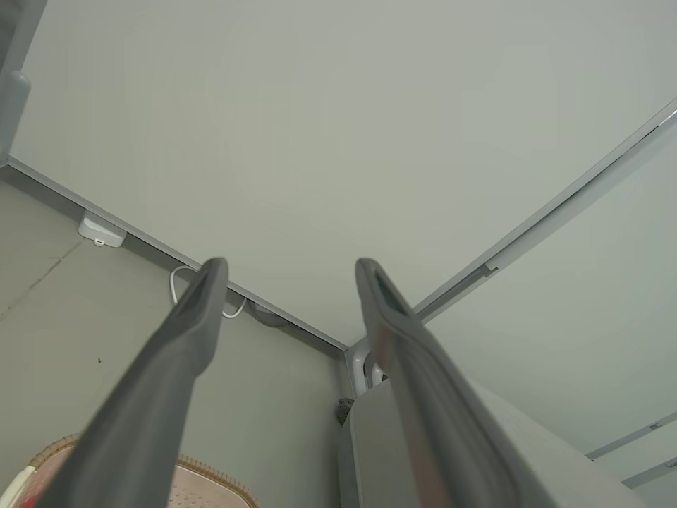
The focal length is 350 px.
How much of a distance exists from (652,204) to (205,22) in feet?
3.34

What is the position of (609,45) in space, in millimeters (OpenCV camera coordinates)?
(482, -371, 626)

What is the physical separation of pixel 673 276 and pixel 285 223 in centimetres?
103.4

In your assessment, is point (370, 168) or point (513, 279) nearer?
point (370, 168)

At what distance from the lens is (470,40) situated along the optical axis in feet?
1.96

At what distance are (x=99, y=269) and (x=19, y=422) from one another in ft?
1.07

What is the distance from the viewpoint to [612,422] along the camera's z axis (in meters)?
1.38

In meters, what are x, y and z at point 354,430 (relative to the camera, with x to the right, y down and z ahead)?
(0.031, 0.358, 0.718)

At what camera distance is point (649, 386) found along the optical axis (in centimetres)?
126.4

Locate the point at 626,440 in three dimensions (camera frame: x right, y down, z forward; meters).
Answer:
(1.160, 0.753, 1.471)

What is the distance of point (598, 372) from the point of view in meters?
1.19

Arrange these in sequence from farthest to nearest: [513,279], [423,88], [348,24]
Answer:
[513,279], [423,88], [348,24]

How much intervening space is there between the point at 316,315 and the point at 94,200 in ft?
1.93

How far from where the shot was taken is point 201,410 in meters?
0.64

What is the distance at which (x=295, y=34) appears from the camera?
56.0 cm

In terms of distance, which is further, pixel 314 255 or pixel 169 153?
pixel 314 255

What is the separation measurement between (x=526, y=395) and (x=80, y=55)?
151.4 centimetres

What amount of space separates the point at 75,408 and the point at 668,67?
118.8cm

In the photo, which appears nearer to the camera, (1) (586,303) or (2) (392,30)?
(2) (392,30)

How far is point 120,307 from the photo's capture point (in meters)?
0.66

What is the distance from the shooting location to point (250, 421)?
70.6 centimetres

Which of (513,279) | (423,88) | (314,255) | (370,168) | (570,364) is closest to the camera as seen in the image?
(423,88)

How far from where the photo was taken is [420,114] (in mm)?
660
